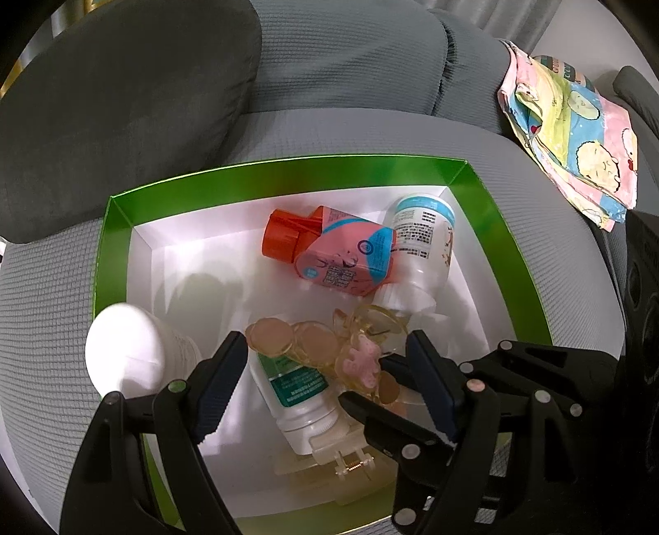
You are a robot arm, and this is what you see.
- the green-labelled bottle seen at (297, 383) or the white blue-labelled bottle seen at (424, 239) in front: The green-labelled bottle
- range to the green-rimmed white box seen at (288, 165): 14 cm
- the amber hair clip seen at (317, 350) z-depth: 10 cm
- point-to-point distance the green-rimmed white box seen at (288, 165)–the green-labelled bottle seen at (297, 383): 12 cm
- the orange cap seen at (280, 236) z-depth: 15 cm
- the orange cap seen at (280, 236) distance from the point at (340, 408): 11 cm
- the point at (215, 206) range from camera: 15 cm
